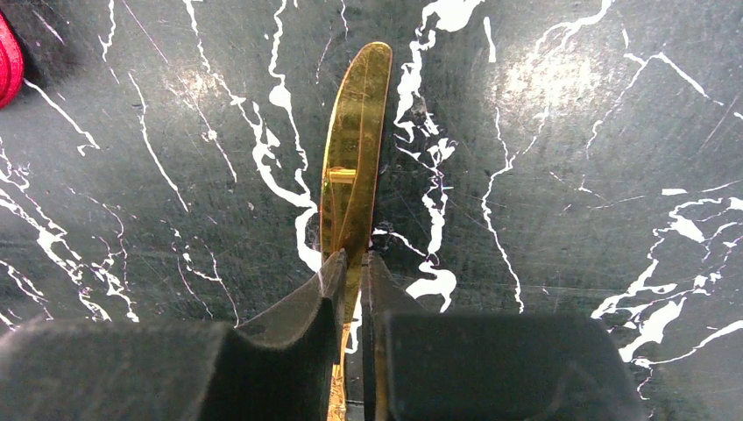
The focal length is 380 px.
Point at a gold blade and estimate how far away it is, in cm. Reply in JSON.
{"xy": [357, 117], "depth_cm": 11.9}
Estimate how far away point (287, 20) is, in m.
0.106
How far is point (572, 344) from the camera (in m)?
0.032
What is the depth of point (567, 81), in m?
0.102
